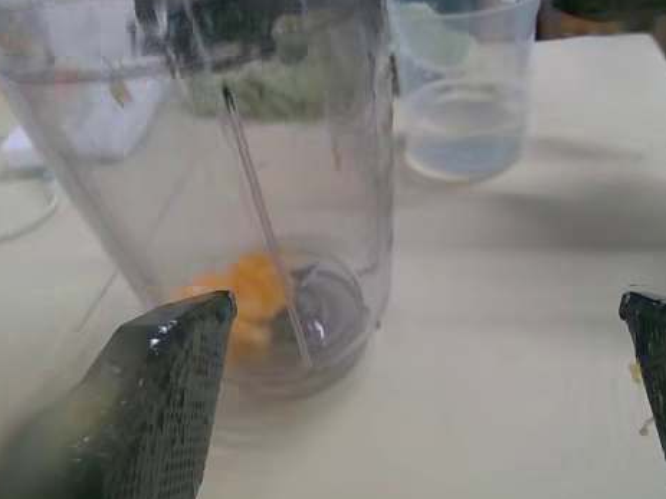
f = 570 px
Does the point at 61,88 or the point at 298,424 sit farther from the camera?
The point at 298,424.

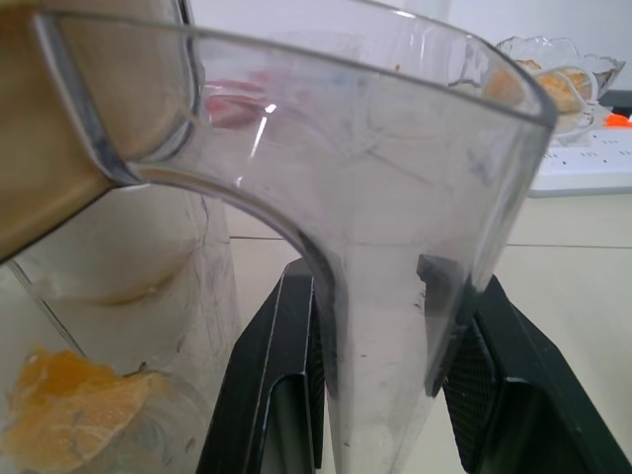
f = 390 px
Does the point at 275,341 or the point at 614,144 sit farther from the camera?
The point at 614,144.

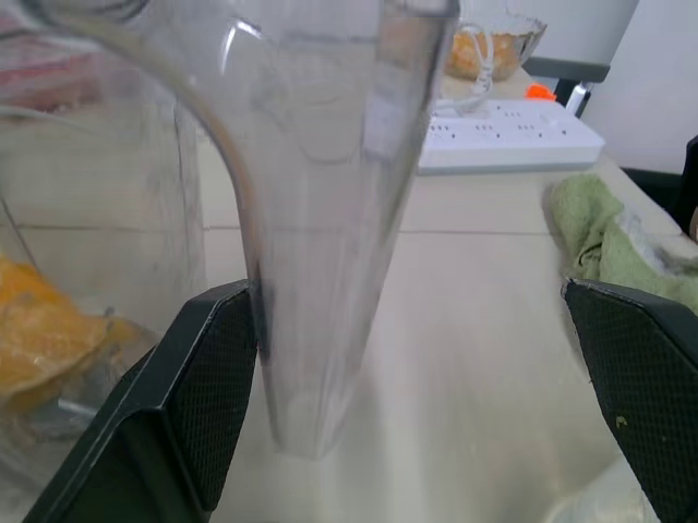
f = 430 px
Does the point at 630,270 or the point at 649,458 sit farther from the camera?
The point at 630,270.

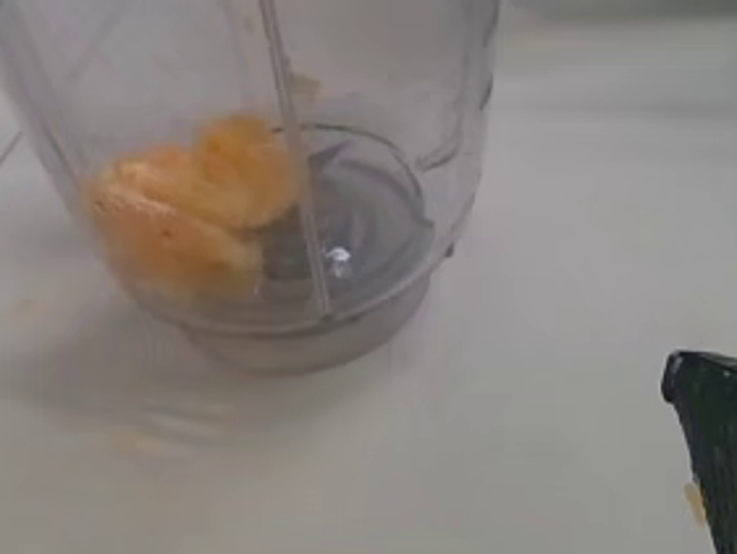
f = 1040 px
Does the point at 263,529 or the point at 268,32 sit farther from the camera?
The point at 263,529.

